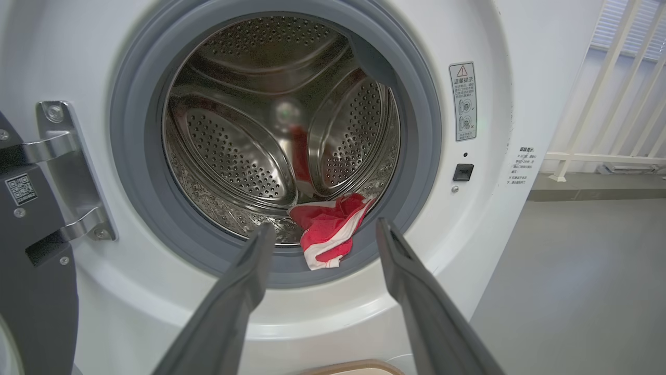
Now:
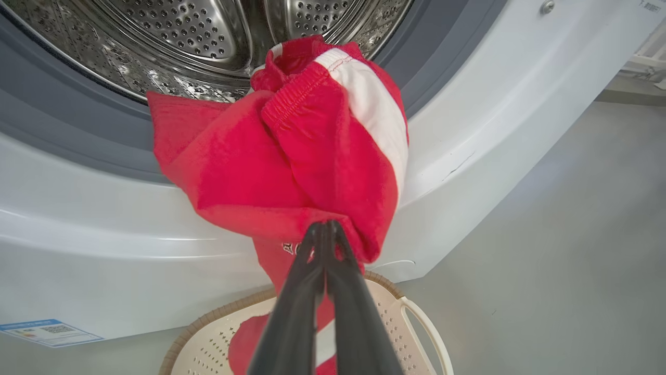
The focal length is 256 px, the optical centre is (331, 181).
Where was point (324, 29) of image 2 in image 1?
[346, 177]
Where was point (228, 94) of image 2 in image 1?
[278, 221]
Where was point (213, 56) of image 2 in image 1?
[270, 196]
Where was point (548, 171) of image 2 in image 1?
[565, 276]
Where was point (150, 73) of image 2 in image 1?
[231, 211]
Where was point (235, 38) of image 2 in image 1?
[286, 185]
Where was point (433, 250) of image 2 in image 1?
hidden
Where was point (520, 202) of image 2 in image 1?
[539, 309]
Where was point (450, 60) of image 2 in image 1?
[407, 216]
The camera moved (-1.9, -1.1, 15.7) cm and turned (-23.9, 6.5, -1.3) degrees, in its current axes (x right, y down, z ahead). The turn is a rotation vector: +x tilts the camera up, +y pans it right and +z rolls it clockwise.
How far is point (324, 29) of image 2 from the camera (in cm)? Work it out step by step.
In image 1: (346, 177)
Lens distortion: small
With the camera's turn undone = (346, 177) rotated by (23.9, -6.5, 1.3) degrees = (318, 63)
Shift in y = 63 − 29 = 34 px
Pixels from centre = 63 − 181 = -118 px
Depth = (focal length × move down − pixels from centre × move ahead) / shift = (256 × (-1.1) − (-118) × 15.7) / 34 = (-281.6 − (-1852.6)) / 34 = 1571 / 34 = 46.2 cm
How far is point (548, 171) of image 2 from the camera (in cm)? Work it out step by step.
In image 1: (565, 276)
Lens distortion: too large to triangulate
Estimated depth ≈ 78.2 cm
